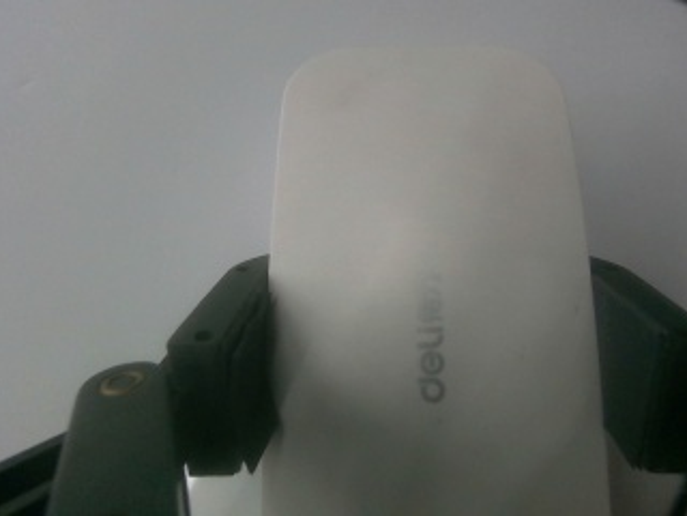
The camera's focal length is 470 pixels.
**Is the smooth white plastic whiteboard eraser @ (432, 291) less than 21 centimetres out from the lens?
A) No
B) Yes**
B) Yes

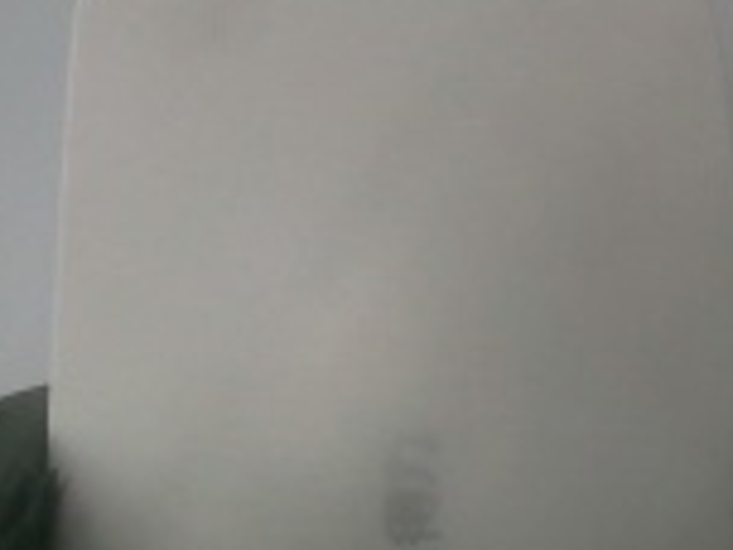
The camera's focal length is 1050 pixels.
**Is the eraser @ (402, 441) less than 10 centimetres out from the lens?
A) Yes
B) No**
A) Yes

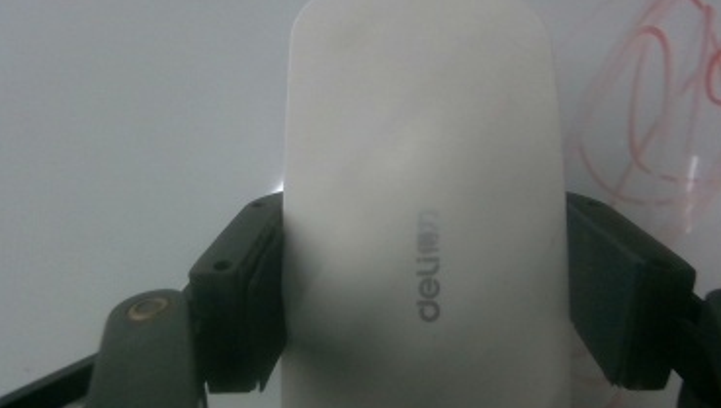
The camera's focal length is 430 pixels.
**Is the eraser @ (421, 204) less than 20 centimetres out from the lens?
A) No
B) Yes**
B) Yes

